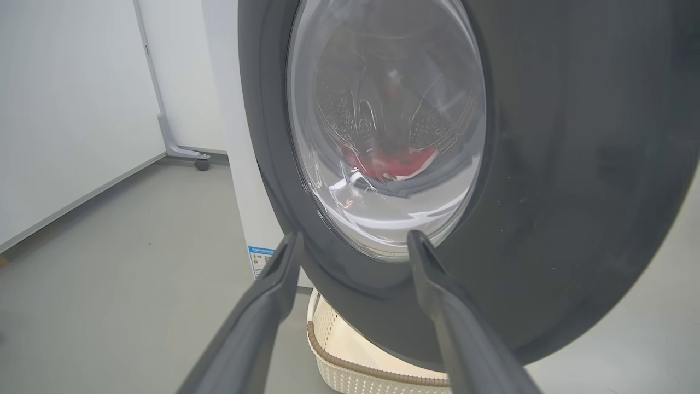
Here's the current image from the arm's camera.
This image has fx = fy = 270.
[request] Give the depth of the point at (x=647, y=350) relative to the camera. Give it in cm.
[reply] 53.1
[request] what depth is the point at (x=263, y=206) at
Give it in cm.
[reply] 49.4
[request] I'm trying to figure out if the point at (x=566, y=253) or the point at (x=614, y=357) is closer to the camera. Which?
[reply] point at (x=566, y=253)
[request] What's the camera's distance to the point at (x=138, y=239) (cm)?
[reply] 72.6
